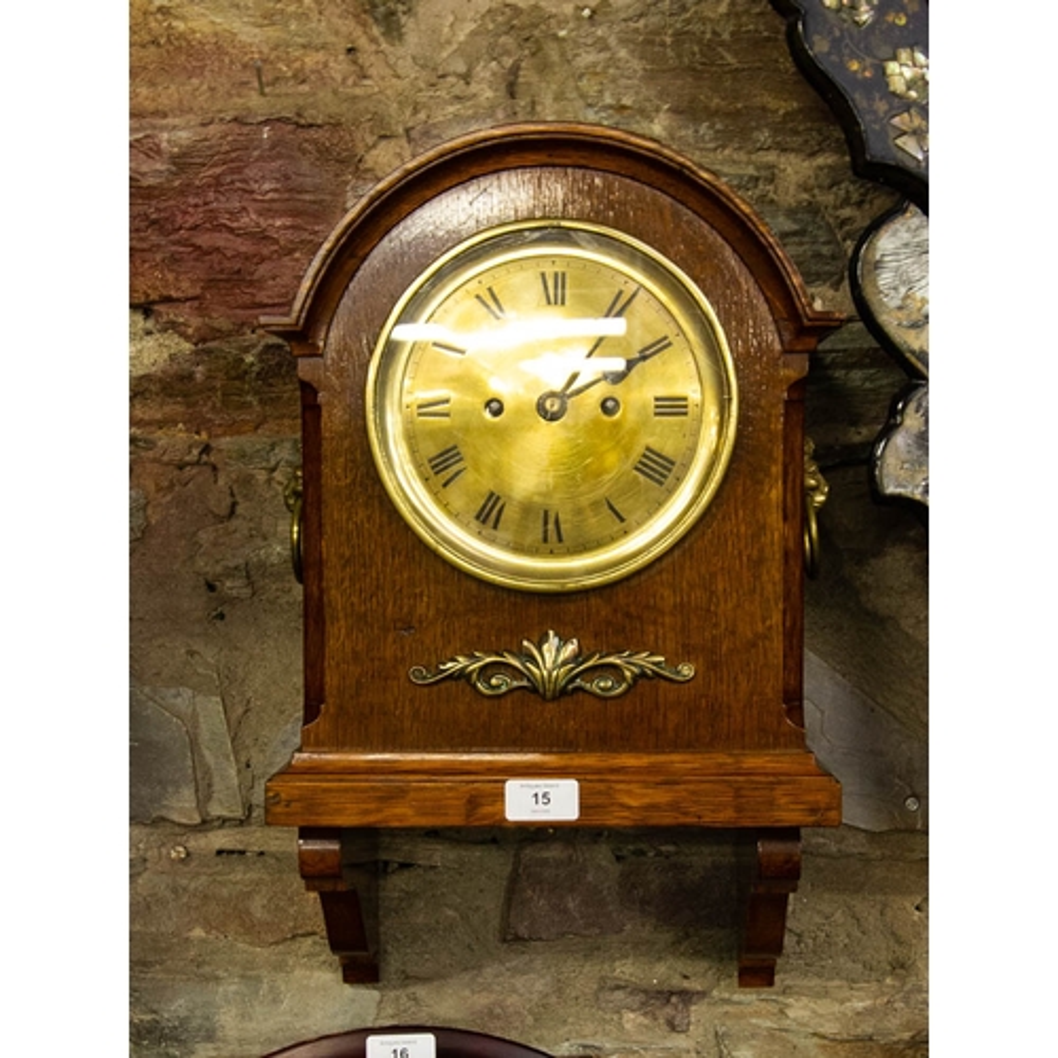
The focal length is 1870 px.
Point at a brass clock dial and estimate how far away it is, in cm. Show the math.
Position in the image: (553, 407)
Edge pixels: (426, 542), (676, 267)
Size in the image = √((676 − 426)² + (542 − 267)²) = 372 px
Physical size ≈ 19.3 cm
Depth = focal length × physical size / size in the image = 1870 × 19.3 / 372 = 97.0 cm
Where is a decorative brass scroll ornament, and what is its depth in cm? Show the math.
Position in the image: (553, 669)
Edge pixels: (409, 671), (692, 669)
Size in the image = √((692 − 409)² + (671 − 669)²) = 283 px
Physical size ≈ 14.7 cm
Depth = focal length × physical size / size in the image = 1870 × 14.7 / 283 = 97.1 cm
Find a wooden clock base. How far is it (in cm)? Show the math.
Position in the image: (602, 803)
Edge pixels: (271, 819), (838, 819)
Size in the image = 838 − 271 = 567 px
Physical size ≈ 29.1 cm
Depth = focal length × physical size / size in the image = 1870 × 29.1 / 567 = 96.0 cm
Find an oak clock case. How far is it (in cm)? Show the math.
Position in the image: (551, 513)
Edge pixels: (551, 125), (551, 824)
Size in the image = 824 − 125 = 699 px
Physical size ≈ 36.3 cm
Depth = focal length × physical size / size in the image = 1870 × 36.3 / 699 = 97.1 cm
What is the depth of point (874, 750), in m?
1.099
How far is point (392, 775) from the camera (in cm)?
95.9
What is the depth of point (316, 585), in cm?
97.4
